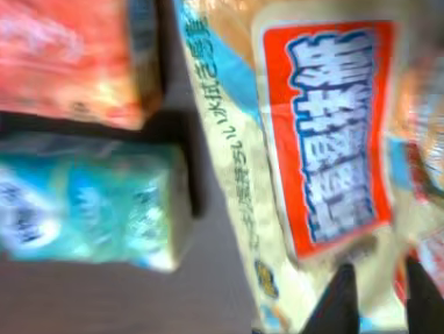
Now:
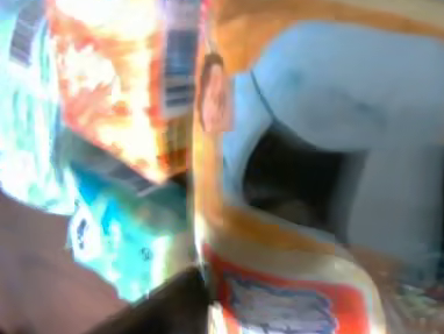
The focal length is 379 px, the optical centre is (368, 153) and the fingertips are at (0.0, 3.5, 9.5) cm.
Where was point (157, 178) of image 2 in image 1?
[132, 126]
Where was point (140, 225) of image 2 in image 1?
[124, 175]
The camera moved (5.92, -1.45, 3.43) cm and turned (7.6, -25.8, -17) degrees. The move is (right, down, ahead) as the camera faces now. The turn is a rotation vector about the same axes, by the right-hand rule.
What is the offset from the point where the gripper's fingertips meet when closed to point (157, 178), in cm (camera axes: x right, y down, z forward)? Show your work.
In image 1: (132, 126)
Lens distortion: small
Corrected for the turn = (132, 126) rotated by (-7.6, 25.8, 17) degrees = (334, 142)
Disparity in x = 334 − 157 = 177 px
Pixels from centre = 334 − 368 = -34 px
Depth = (focal length × move right − pixels from centre × move ahead) / disparity = (379 × 5.92 − (-34) × 3.43) / 177 = (2243.68 − (-116.62)) / 177 = 2360.3 / 177 = 13.3 cm
Right of the camera = (x − centre x) × depth / focal length = (157 − 368) × 13.3 / 379 = -7.4 cm
Down from the camera = (y − centre y) × depth / focal length = (178 − 153) × 13.3 / 379 = 0.9 cm
Offset = (right, down, depth) − fingertips = (-7.4, 0.9, 13.3) − (0.0, 3.5, 9.5) = (-7.4, -2.6, 3.8) cm
Between the fingers? no
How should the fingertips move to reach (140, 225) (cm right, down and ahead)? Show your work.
In image 1: (124, 175)
Lens distortion: small
Corrected for the turn = (124, 175) rotated by (-7.6, 25.8, 17) degrees = (316, 180)
Disparity in x = 316 − 140 = 176 px
Pixels from centre = 316 − 368 = -52 px
Depth = (focal length × move right − pixels from centre × move ahead) / disparity = (379 × 5.92 − (-52) × 3.43) / 176 = (2243.68 − (-178.36)) / 176 = 2422.04 / 176 = 13.8 cm
Right of the camera = (x − centre x) × depth / focal length = (140 − 368) × 13.8 / 379 = -8.3 cm
Down from the camera = (y − centre y) × depth / focal length = (225 − 153) × 13.8 / 379 = 2.6 cm
Offset = (right, down, depth) − fingertips = (-8.3, 2.6, 13.8) − (0.0, 3.5, 9.5) = (-8.3, -0.9, 4.3) cm
Between the fingers? no
